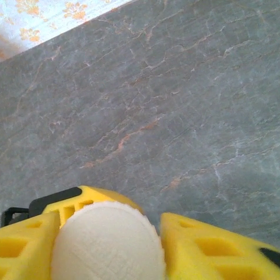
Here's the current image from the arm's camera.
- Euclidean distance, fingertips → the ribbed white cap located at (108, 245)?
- The straight-line distance between the gripper tips and the ribbed white cap located at (108, 245) is 0.6in.
